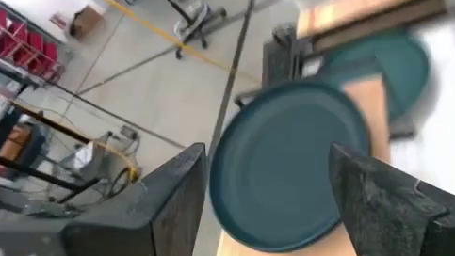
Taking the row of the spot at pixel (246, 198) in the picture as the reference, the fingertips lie above it.
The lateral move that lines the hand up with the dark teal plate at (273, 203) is 0.02 meters to the right.
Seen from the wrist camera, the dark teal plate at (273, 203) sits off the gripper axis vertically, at 0.14 meters down.
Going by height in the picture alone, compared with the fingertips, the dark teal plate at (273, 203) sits lower.
